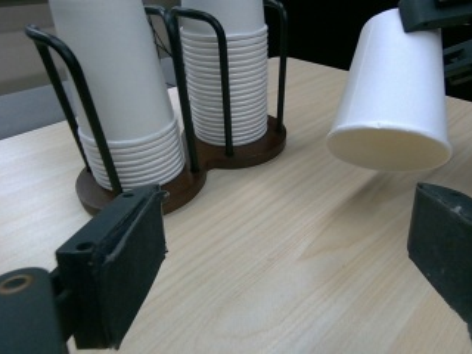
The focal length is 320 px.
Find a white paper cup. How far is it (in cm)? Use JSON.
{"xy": [388, 136], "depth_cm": 18.6}
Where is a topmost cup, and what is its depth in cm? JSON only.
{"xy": [236, 18], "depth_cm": 24.7}
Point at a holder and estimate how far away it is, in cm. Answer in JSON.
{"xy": [207, 157], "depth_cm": 28.9}
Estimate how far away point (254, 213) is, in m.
0.245
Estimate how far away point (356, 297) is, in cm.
18.4
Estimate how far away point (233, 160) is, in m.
0.288
